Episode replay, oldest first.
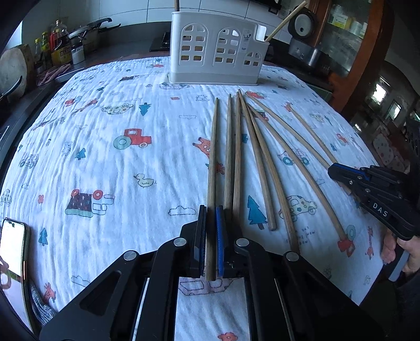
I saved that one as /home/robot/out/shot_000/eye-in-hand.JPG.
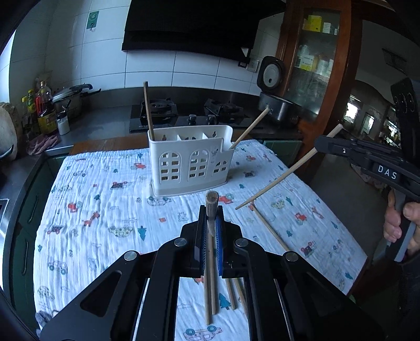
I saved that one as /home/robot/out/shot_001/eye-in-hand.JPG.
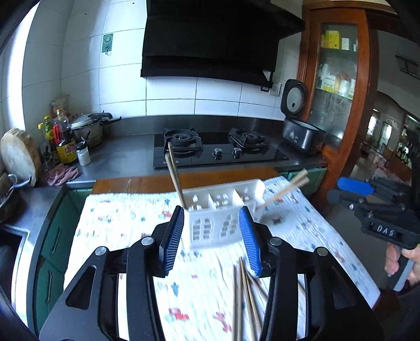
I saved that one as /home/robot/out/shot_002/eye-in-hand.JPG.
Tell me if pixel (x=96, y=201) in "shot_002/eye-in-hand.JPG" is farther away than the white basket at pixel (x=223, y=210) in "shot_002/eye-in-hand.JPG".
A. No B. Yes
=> B.
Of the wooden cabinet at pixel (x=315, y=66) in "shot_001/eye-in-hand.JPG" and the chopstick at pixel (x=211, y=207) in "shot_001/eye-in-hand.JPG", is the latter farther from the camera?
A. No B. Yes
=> A.
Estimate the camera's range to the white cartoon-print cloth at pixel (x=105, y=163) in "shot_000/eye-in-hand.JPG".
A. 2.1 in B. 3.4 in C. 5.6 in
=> C.
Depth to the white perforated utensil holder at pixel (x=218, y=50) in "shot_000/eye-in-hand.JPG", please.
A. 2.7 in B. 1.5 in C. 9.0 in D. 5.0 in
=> C.
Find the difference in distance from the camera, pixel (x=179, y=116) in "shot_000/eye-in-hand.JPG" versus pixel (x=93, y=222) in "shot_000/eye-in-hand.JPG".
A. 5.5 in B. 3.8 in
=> B.
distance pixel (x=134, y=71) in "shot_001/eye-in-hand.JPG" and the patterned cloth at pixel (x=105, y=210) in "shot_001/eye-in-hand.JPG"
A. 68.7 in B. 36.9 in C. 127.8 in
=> B.
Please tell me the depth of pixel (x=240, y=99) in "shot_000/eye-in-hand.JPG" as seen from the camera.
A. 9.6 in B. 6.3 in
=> A.
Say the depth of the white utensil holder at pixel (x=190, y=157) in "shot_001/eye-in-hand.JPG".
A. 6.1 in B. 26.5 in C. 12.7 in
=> C.
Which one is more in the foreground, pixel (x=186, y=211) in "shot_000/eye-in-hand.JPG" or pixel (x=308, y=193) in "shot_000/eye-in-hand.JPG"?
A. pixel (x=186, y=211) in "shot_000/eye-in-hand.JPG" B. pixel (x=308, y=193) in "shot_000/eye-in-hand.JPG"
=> A.
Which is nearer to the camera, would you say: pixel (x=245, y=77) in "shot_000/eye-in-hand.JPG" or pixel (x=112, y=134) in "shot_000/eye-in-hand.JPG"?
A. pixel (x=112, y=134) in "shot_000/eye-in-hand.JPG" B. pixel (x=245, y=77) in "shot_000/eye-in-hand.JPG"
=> A.
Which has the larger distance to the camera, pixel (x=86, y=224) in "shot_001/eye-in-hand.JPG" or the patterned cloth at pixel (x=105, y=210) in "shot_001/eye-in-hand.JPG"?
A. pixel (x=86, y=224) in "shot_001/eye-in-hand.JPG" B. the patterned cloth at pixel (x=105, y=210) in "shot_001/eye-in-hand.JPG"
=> B.
